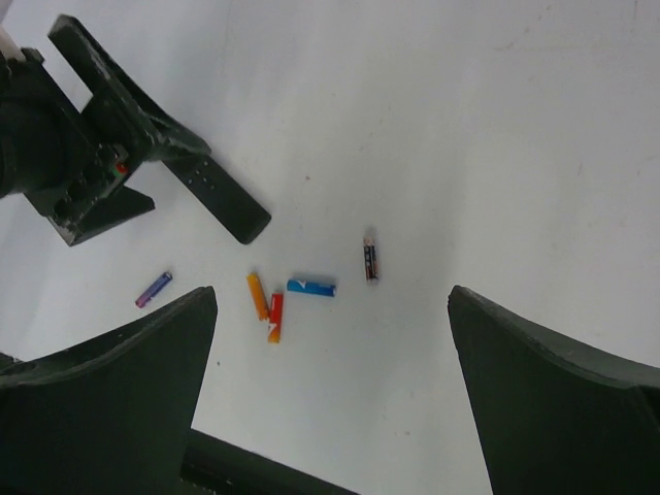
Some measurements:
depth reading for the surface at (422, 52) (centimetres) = 36.9
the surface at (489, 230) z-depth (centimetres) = 32.3
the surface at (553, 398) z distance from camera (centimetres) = 7.9
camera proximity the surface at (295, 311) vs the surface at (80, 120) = surface at (80, 120)
